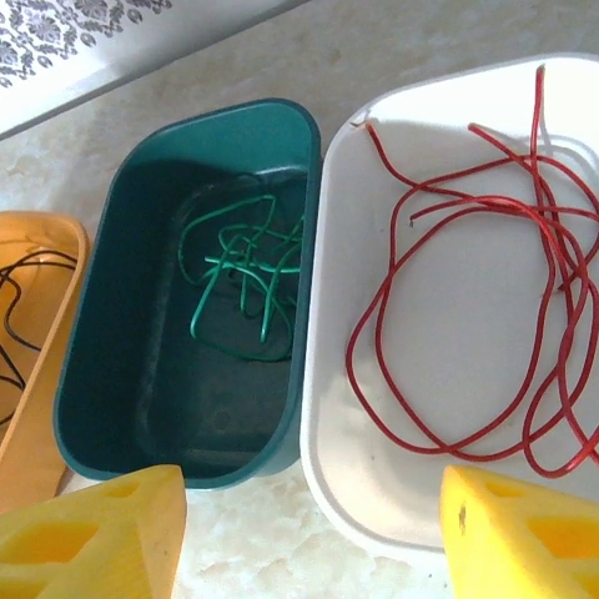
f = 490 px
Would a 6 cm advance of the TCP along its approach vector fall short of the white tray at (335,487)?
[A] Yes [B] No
[A]
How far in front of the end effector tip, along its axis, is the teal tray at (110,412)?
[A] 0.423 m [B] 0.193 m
[B]
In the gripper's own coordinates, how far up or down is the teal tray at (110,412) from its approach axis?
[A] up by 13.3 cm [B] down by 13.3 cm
[B]
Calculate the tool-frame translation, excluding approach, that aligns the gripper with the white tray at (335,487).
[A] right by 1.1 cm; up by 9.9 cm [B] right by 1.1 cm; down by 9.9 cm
[B]
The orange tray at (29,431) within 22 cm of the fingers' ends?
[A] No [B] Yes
[A]
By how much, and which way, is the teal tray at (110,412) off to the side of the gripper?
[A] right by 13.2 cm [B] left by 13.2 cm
[B]
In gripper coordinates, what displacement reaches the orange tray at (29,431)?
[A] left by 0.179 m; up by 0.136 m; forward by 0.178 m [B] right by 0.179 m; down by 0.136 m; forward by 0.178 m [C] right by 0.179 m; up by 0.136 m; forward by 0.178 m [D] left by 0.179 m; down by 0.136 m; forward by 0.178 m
[D]
